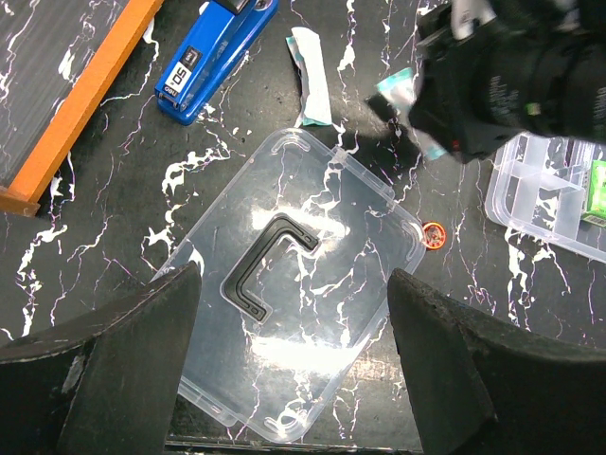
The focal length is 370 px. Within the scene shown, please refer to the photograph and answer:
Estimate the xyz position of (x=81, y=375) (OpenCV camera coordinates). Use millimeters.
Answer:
(-41, 28, 70)

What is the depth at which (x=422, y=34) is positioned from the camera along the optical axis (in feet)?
0.732

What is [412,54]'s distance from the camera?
1.173 feet

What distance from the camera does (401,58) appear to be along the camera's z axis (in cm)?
35.5

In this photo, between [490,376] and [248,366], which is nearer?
[490,376]

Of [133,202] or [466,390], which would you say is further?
[133,202]

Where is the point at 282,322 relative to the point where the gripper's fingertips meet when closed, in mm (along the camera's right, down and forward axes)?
(-10, 59, 162)

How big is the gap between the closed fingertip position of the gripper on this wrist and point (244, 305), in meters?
0.148

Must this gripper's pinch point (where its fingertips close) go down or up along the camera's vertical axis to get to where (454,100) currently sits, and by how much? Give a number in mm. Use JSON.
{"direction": "up", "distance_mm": 96}

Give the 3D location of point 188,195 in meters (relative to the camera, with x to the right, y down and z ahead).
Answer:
(-0.089, -0.029, 0.309)

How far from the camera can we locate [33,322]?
28.0 cm

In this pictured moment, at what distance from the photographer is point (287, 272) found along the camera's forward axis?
31.7cm

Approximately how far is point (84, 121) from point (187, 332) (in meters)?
0.225

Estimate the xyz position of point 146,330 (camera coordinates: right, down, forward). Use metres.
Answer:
(-0.040, 0.027, 0.098)

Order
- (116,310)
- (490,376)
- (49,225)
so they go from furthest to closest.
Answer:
(49,225) > (116,310) > (490,376)

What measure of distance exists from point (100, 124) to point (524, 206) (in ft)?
1.286

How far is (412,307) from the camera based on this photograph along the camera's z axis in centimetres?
11.8

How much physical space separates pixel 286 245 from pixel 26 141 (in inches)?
8.75

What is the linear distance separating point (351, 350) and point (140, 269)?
0.618 ft

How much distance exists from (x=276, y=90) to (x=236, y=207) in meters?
0.111

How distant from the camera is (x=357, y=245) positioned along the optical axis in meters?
0.329

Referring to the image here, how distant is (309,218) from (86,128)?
19.8 cm

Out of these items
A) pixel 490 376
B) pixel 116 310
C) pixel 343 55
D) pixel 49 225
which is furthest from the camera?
pixel 343 55

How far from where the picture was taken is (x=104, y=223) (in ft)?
0.970

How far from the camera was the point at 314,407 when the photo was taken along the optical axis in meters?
0.309

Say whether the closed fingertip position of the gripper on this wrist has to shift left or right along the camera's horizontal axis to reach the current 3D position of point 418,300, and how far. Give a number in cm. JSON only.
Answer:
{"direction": "right", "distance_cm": 3.9}

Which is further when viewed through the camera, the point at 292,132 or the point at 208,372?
the point at 292,132
